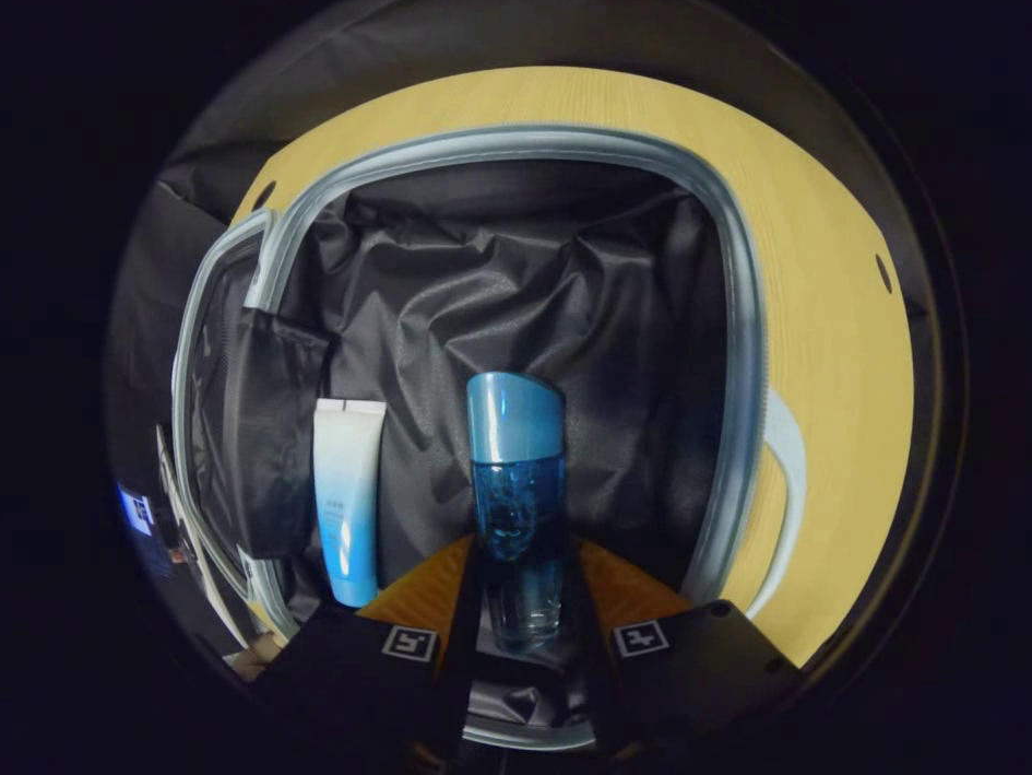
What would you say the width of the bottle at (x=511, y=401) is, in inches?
1.3 in

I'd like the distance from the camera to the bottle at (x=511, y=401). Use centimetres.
12.9 cm

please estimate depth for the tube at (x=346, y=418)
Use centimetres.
18.6 cm

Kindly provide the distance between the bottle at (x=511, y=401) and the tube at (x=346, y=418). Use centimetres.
10.9 cm

